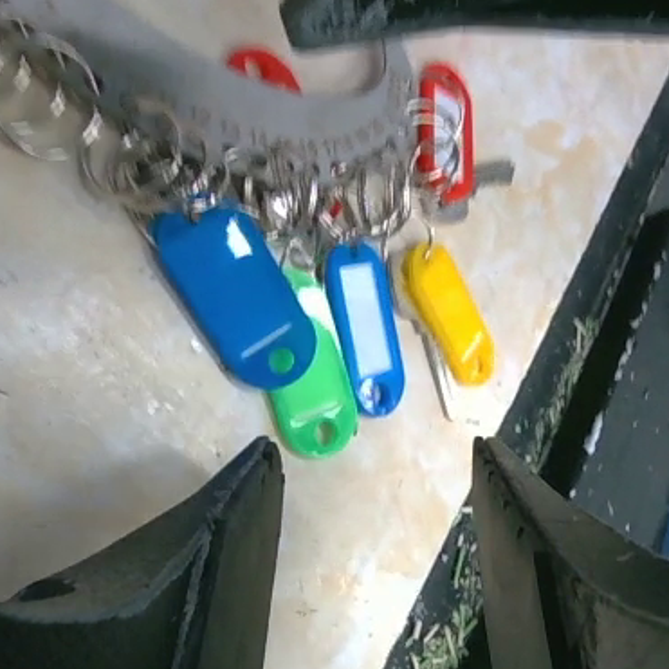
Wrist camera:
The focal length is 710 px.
What distance separates the yellow-tagged key @ (446, 309) from the camera?
0.211 metres

Find the distance between the yellow-tagged key @ (446, 309) and the red tag @ (446, 98).
0.074 metres

Depth comparison between the green tag @ (314, 410) and the red tag @ (446, 98): which is farther?
The red tag

How long is the yellow-tagged key @ (446, 309) in actual size?
0.047 metres

